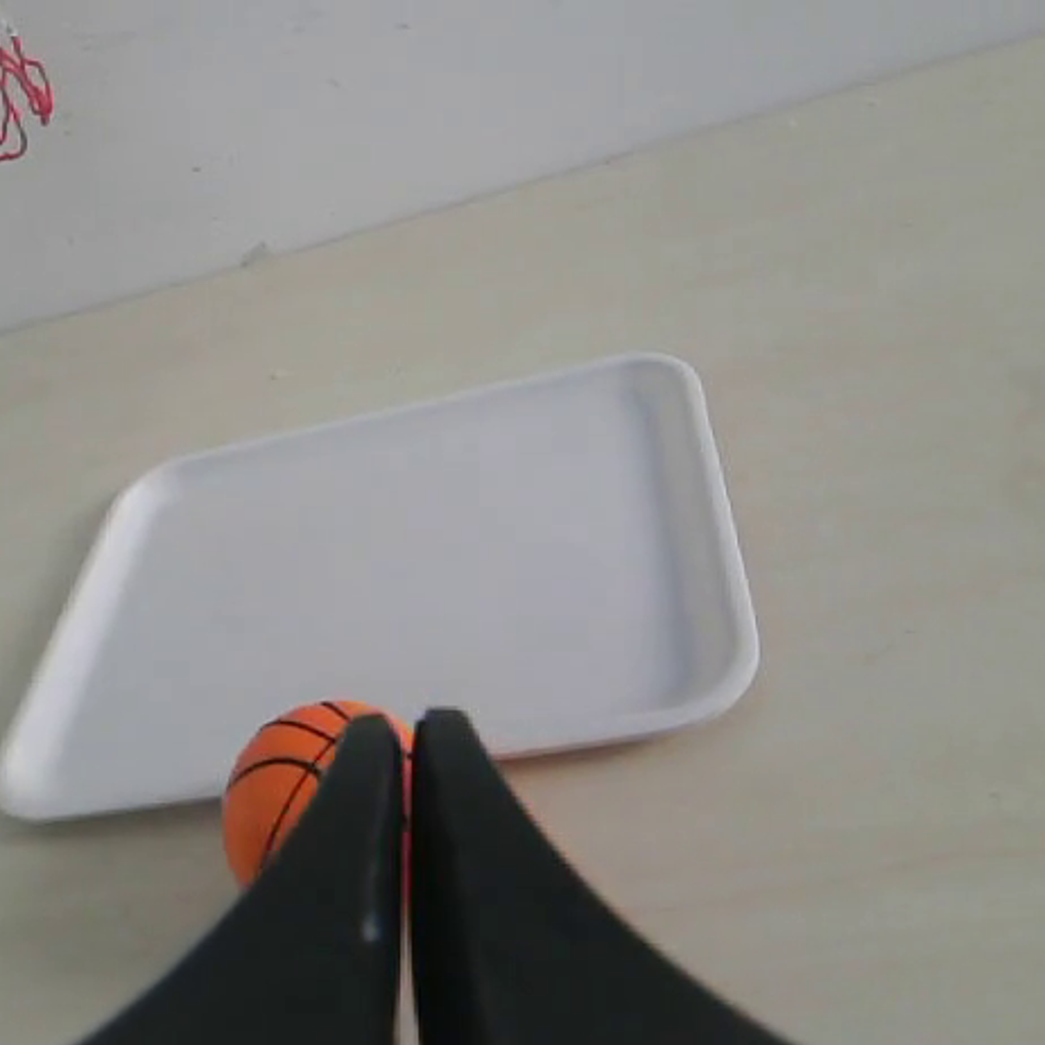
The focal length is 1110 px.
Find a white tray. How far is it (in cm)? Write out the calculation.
Position in the image: (510, 553)
Edge pixels: (32, 684), (731, 524)
Apparent span = √((731 - 32)² + (684 - 524)²) = 717 px
True span ≈ 26.5 cm
Distance from the camera = focal length · true span / apparent span = 1110 · 26.5 / 717 = 41.0 cm
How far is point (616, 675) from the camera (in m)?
0.348
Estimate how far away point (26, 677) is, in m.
0.449
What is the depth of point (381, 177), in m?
0.657
